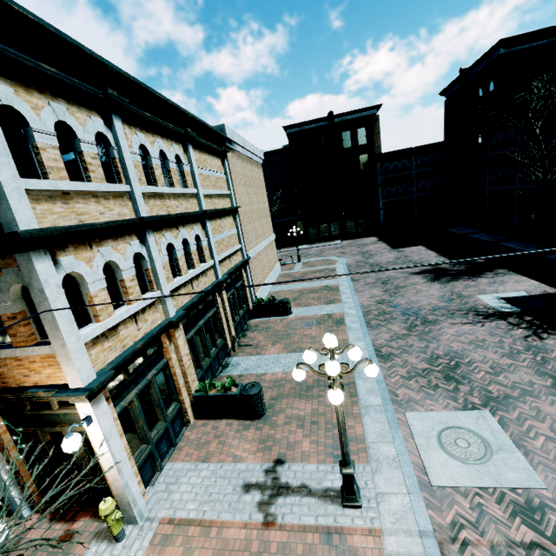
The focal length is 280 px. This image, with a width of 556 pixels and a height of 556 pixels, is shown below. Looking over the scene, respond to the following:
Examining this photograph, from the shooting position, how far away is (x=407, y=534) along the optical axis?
4.91m

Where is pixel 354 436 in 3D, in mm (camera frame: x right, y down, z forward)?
(1962, 4046, 7094)

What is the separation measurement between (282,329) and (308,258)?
56.0ft

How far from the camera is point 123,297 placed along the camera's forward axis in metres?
6.62

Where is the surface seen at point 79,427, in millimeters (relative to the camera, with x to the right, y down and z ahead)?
(-4095, 3091, 5734)

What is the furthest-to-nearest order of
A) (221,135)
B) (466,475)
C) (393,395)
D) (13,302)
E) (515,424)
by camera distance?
1. (221,135)
2. (393,395)
3. (515,424)
4. (466,475)
5. (13,302)

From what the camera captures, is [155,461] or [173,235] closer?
[155,461]

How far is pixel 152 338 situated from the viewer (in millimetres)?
6965

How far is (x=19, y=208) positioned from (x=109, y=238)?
1.92m

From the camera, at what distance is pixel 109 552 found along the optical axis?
17.9ft

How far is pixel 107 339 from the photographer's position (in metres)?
5.84

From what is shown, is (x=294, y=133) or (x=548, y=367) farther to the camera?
(x=294, y=133)

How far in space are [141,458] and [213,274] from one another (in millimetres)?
6573

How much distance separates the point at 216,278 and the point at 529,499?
10.5m

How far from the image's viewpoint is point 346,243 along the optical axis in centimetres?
3469

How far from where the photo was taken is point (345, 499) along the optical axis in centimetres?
548

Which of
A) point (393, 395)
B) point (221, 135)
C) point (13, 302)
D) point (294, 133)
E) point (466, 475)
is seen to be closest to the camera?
point (13, 302)

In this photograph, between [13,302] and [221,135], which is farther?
[221,135]

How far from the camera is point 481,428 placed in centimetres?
680

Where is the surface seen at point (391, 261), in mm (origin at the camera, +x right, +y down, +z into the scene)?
(9463, -1414, 23203)

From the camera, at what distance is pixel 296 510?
18.4 ft

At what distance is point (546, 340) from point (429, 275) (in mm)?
8726

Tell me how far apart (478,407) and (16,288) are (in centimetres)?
1083
